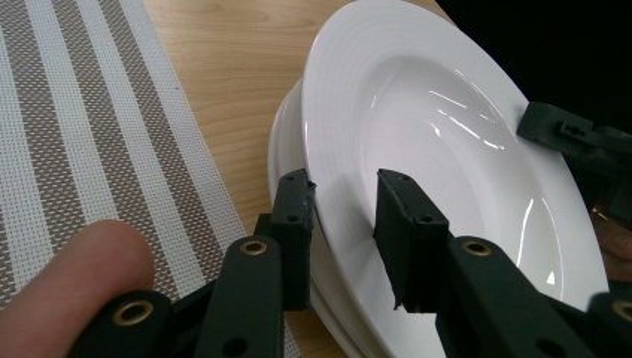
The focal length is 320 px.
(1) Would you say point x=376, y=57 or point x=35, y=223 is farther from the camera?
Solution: point x=376, y=57
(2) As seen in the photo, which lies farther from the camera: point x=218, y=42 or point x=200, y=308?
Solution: point x=218, y=42
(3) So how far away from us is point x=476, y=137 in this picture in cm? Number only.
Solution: 21.5
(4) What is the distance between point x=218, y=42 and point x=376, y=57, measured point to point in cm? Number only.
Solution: 11.9
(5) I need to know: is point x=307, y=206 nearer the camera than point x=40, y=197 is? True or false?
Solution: true
